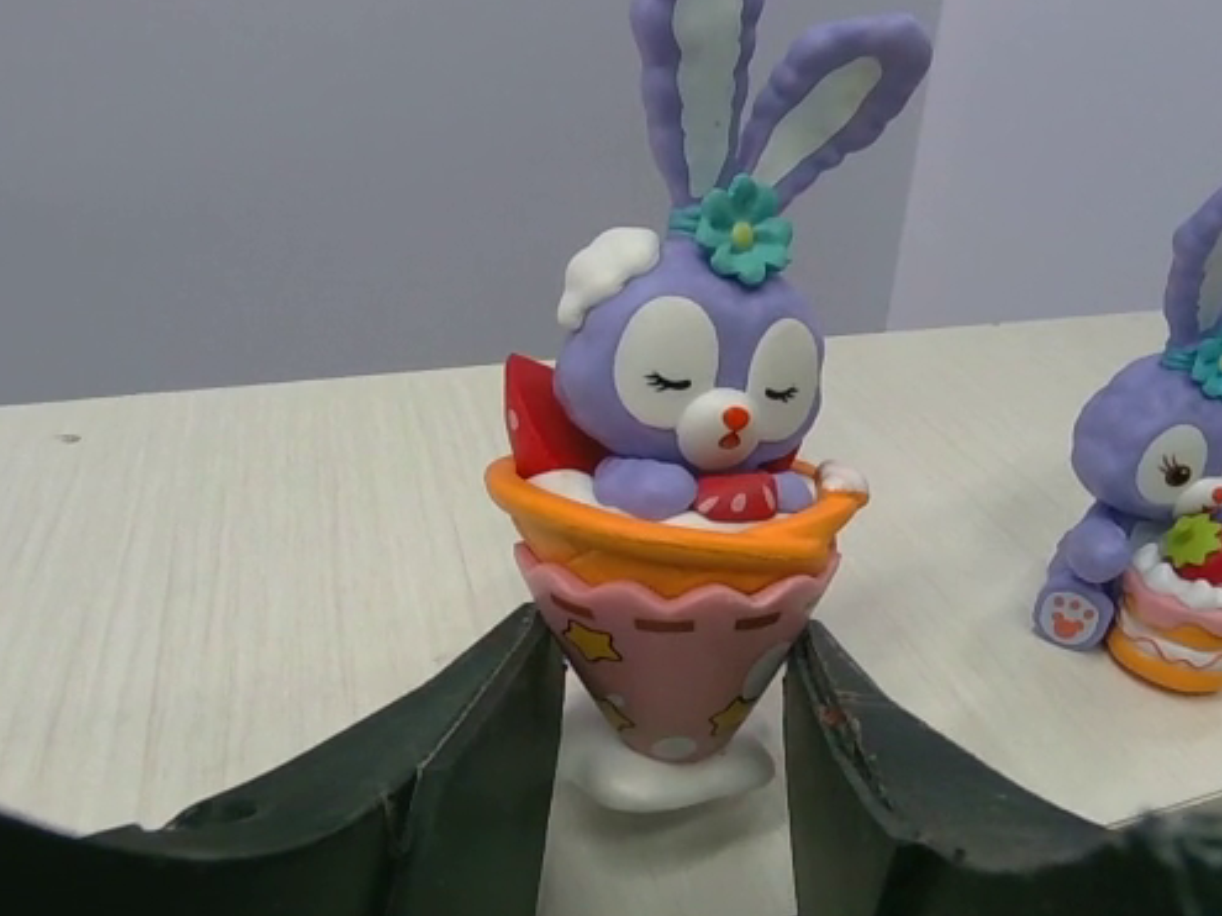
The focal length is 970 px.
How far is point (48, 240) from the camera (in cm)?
42.3
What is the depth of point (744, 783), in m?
0.14
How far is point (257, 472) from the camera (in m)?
0.22
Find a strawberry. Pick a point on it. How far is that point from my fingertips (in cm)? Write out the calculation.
Where the fingertips would meet: at (670, 636), depth ≈ 14.9 cm
Strawberry: at (1205, 549), depth ≈ 16.9 cm
Ahead = object depth - fingertip depth = 16.9 - 14.9 = 2.0 cm
Right of the fingertips ≈ 9.3 cm
Down from the fingertips ≈ -1.3 cm
Straight-line distance = sqrt(ahead^2 + right^2 + down^2) = sqrt(2.0^2 + 9.3^2 + (-1.3)^2) = 9.6 cm
